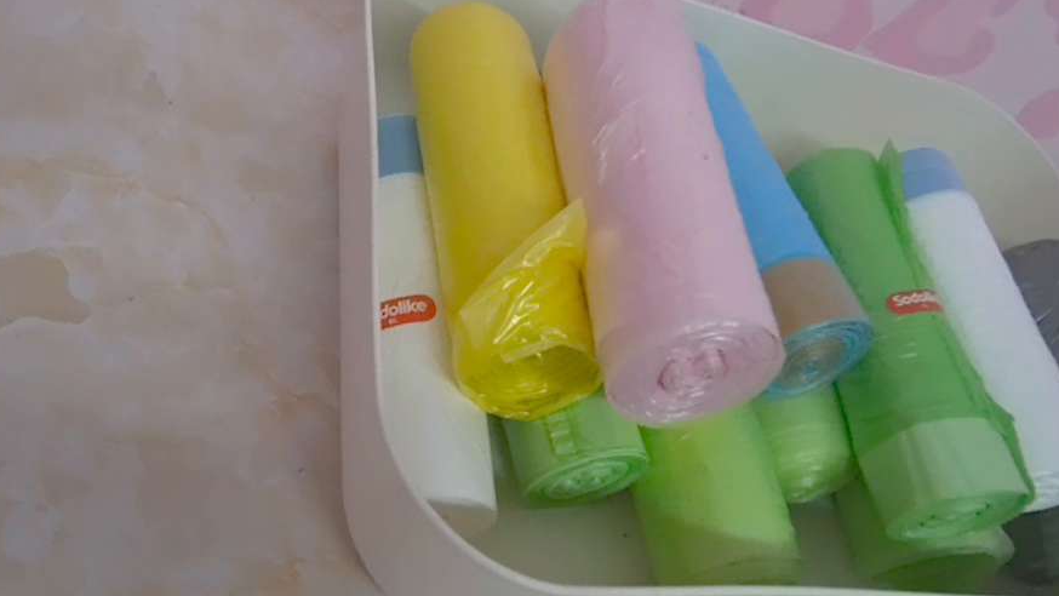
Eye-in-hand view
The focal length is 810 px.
Rotate the picture 90 degrees clockwise. Does the dark green roll located at (931, 431) end up above or below the pink roll located at (688, 341)? Return JSON. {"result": "below"}
Rotate this picture by 180°. Which side is the dark green roll located at (931, 431) on relative to the pink roll located at (688, 341), right or left? Return JSON. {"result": "left"}
Which side of the image, right or left, is nearer to the blue roll located at (825, 326)? Return JSON. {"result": "right"}
